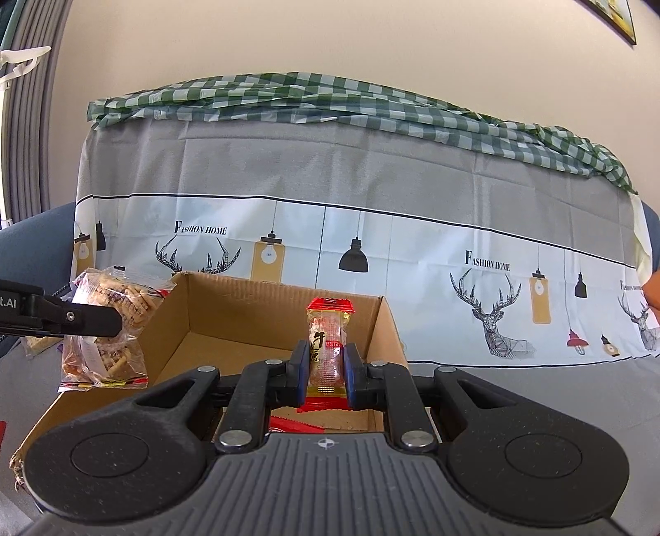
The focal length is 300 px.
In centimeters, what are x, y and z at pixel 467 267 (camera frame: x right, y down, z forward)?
(30.0, -1.9, 61.0)

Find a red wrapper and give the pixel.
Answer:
(294, 424)

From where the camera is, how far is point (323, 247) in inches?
24.22

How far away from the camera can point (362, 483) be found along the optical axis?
0.045 m

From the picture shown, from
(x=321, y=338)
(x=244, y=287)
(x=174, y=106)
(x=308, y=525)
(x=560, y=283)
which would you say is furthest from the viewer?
(x=560, y=283)

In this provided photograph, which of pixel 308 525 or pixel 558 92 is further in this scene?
pixel 558 92

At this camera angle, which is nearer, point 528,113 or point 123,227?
point 123,227

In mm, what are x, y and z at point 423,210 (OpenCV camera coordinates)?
(203, -137, 613)

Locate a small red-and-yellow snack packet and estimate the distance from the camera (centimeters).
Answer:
[327, 342], 14.2 centimeters

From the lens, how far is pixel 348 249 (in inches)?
24.25

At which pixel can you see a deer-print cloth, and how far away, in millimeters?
(371,255), 616 millimeters

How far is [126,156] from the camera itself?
566 millimetres

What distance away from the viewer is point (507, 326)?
57.4 centimetres

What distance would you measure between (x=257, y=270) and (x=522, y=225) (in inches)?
24.14

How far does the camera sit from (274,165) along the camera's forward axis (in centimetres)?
59.4

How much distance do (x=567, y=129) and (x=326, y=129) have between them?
81.7cm

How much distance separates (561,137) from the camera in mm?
629

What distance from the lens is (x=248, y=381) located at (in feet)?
0.273

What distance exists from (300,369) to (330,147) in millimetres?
568

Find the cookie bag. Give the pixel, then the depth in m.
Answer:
[128,299], 0.177 m

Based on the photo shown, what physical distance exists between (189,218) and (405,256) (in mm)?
456
